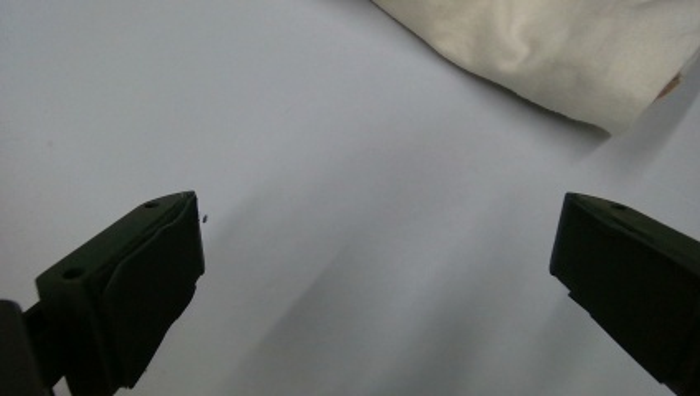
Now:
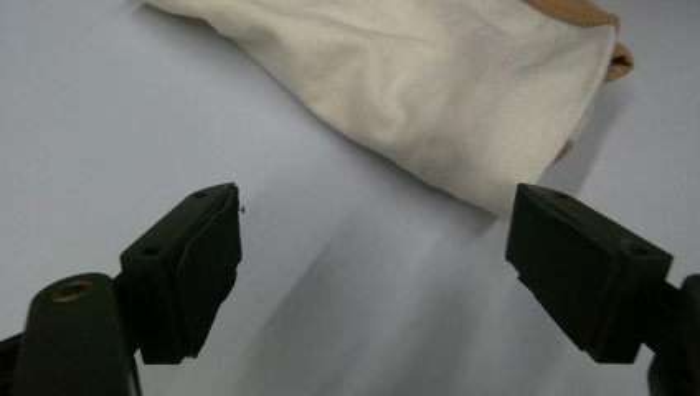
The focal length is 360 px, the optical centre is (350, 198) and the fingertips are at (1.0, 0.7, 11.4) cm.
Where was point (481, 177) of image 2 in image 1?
[601, 95]
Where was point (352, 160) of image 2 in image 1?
[466, 95]
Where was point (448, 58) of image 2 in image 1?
[564, 6]
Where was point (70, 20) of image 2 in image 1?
out of view
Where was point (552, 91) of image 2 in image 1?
[670, 25]
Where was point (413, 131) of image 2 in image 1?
[537, 59]
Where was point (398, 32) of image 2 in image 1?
out of view
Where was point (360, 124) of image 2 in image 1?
[484, 58]
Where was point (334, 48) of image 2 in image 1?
out of view
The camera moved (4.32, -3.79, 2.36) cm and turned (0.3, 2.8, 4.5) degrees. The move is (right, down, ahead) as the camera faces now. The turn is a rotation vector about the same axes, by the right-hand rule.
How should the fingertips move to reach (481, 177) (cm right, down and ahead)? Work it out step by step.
In image 1: (601, 95)
Lens distortion: small
With the camera's turn undone = (601, 95) rotated by (-0.3, -2.8, -4.5) degrees = (567, 82)
Parallax in y = 82 − 177 = -95 px
Pixels from centre = 82 − 198 = -116 px
Depth = (focal length × move down − pixels from centre × move ahead) / parallax = (360 × (-3.79) − (-116) × 2.36) / (-95) = (-1364.4 − (-273.76)) / (-95) = -1090.64 / (-95) = 11.5 cm
Right of the camera = (x − centre x) × depth / focal length = (481 − 350) × 11.5 / 360 = 4.2 cm
Down from the camera = (y − centre y) × depth / focal length = (177 − 198) × 11.5 / 360 = -0.7 cm
Offset = (right, down, depth) − fingertips = (4.2, -0.7, 11.5) − (1.0, 0.7, 11.4) = (3.2, -1.4, 0.1) cm
Between the fingers? maybe
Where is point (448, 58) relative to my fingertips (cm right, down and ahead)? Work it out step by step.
In image 1: (564, 6)
Lens distortion: small
With the camera's turn undone = (564, 6) rotated by (-0.3, -2.8, -4.5) degrees = (525, -2)
Parallax in x = 525 − 448 = 77 px
Pixels from centre = 525 − 350 = 175 px
Depth = (focal length × move right − pixels from centre × move ahead) / parallax = (360 × 4.32 − 175 × 2.36) / 77 = (1555.2 − 413) / 77 = 1142.2 / 77 = 14.8 cm
Right of the camera = (x − centre x) × depth / focal length = (448 − 350) × 14.8 / 360 = 4.0 cm
Down from the camera = (y − centre y) × depth / focal length = (58 − 198) × 14.8 / 360 = -5.8 cm
Offset = (right, down, depth) − fingertips = (4.0, -5.8, 14.8) − (1.0, 0.7, 11.4) = (3.0, -6.5, 3.4) cm
Between the fingers? no
